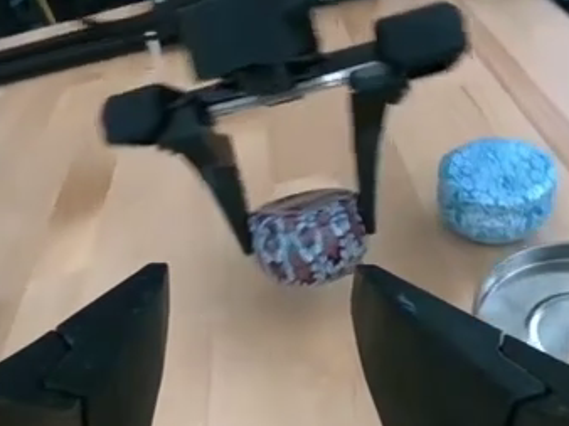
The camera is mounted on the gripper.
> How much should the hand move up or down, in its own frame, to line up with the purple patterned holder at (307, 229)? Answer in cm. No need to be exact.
down by 6 centimetres
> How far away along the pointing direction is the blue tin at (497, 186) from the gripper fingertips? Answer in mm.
about 194 millimetres
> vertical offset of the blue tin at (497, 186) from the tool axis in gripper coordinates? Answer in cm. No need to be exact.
down by 5 centimetres
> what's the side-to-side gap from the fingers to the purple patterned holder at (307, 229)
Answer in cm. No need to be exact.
right by 4 centimetres
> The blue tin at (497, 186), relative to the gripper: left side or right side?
right
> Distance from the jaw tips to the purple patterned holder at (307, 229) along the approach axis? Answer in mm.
about 159 millimetres
